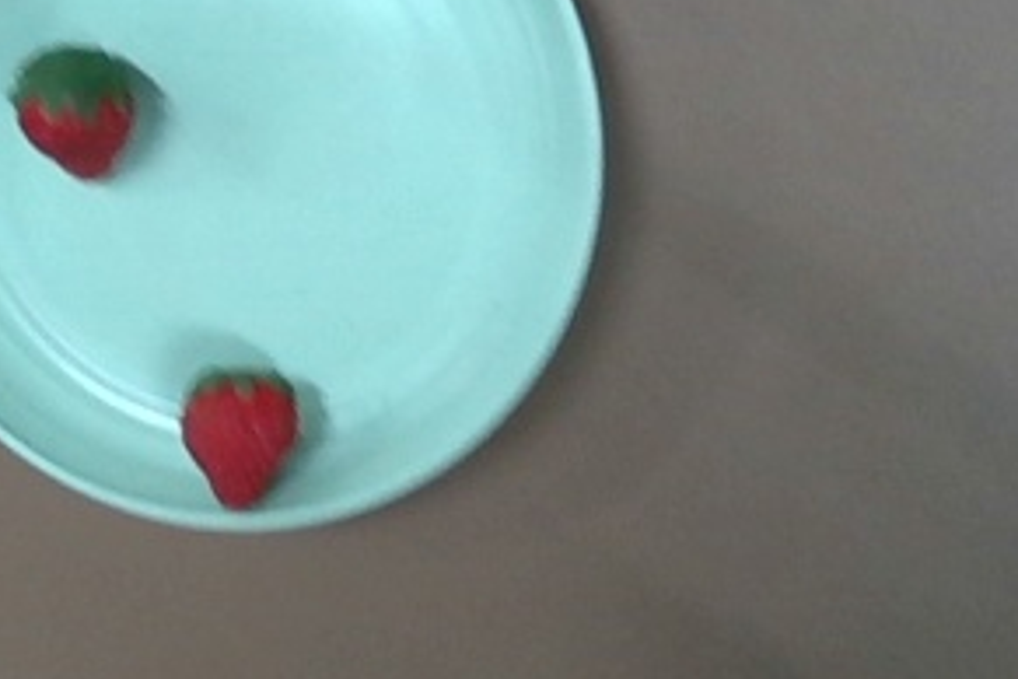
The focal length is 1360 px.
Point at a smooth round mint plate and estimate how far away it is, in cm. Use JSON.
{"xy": [351, 194], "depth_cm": 35.6}
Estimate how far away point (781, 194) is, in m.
0.34
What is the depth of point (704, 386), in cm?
35.4
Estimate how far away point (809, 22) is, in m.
0.33
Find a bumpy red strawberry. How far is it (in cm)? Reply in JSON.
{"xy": [243, 421], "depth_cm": 35.0}
